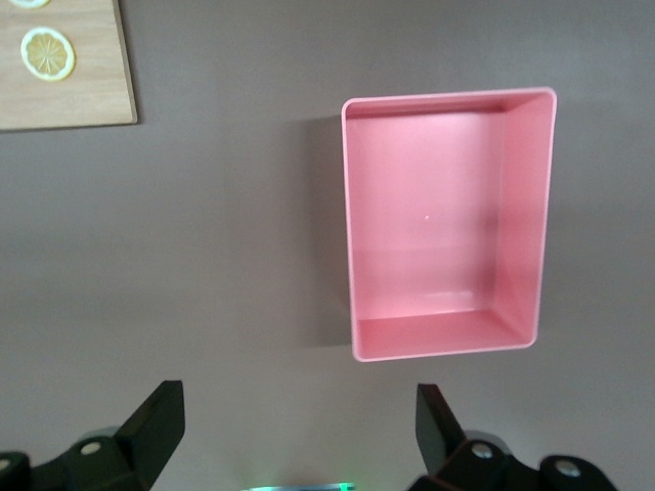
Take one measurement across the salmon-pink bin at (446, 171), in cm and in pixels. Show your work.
Real size ≈ 25.1 cm
Edges: (348, 229), (546, 220)
Size in pixels = √((546 − 348)² + (229 − 220)²) = 198 px
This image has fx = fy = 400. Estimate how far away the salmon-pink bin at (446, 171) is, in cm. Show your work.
Distance from the camera = focal length × real size ÷ size in pixels = 400 × 25.1 ÷ 198 = 50.7 cm
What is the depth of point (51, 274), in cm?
56.0
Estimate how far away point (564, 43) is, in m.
0.515
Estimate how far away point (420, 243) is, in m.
0.577
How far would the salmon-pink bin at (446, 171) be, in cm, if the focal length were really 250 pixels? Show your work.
Distance from the camera = focal length × real size ÷ size in pixels = 250 × 25.1 ÷ 198 = 31.7 cm
